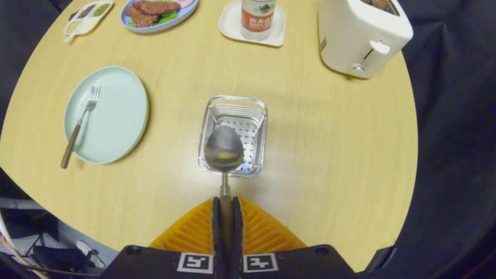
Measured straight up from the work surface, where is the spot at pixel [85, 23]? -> 2.0 cm
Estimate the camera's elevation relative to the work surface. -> 33.0 cm
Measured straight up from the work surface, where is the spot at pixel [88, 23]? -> 1.9 cm
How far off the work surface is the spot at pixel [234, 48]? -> 0.0 cm
